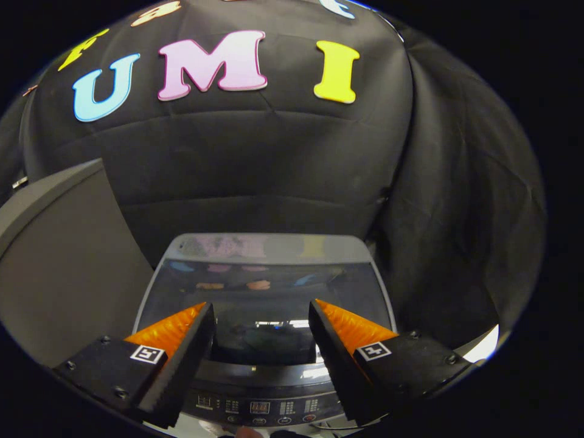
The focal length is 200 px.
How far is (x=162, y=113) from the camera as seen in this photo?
1.475 ft

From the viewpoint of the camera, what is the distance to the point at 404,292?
0.703 metres

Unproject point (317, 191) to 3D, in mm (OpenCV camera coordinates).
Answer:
(96, -115, 719)

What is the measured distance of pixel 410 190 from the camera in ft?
2.207

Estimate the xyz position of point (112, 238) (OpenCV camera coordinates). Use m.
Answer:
(-0.265, 0.031, 0.207)

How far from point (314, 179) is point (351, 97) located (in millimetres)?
374

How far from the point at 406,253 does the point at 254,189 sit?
0.663 metres

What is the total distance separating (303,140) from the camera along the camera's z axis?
60.3 cm

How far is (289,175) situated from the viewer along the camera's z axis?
0.665 m

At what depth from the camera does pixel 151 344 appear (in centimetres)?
6.4

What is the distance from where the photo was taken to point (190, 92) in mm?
433

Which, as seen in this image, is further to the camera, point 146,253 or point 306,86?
point 146,253

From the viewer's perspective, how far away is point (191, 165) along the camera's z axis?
575 mm

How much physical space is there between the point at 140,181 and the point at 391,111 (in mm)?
979

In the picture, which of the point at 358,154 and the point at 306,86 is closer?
the point at 306,86

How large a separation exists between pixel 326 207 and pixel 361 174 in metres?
0.198

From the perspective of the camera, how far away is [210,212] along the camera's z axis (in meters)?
0.685

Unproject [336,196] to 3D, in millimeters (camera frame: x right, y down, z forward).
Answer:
(170, -97, 746)

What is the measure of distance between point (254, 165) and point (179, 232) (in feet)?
1.396

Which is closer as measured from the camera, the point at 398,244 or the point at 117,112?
the point at 117,112

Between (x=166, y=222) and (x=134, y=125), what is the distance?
0.455 m
